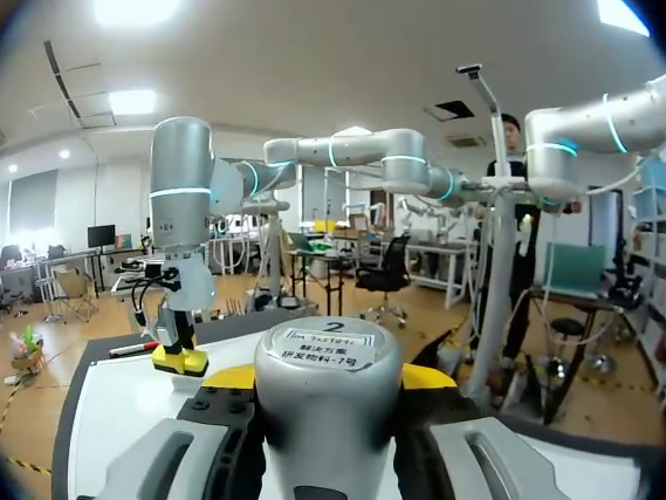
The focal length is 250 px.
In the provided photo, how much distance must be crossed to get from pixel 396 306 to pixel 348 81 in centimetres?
274.7

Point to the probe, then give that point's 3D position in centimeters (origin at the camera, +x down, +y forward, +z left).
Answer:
(328, 404), at (4.3, 6.0, 0.1)

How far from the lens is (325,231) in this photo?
4907 mm

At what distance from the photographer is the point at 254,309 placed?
2344 millimetres

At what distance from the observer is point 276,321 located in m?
0.70

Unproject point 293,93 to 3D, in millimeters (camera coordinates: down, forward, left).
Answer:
(-1934, 2581, 487)

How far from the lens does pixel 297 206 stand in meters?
5.07

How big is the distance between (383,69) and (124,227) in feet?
15.70

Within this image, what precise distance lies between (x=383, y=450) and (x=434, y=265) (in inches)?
155.09

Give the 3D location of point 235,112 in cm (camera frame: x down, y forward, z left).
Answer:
(-195.8, 294.0, 137.2)

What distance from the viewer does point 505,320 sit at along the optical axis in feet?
2.66

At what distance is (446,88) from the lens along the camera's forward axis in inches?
86.40

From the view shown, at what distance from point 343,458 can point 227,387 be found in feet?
0.16

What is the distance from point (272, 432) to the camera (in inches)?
2.62

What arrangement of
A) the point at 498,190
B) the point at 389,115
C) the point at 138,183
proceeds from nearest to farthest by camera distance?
the point at 498,190
the point at 389,115
the point at 138,183

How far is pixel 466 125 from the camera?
10.138 feet

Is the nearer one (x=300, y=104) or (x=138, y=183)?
(x=300, y=104)

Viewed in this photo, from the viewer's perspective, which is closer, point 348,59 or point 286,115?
point 348,59
